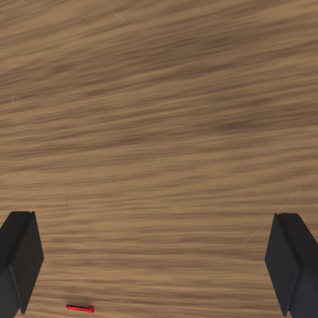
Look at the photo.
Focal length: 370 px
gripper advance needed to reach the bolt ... 54mm.
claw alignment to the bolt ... 49mm left / 114mm down.
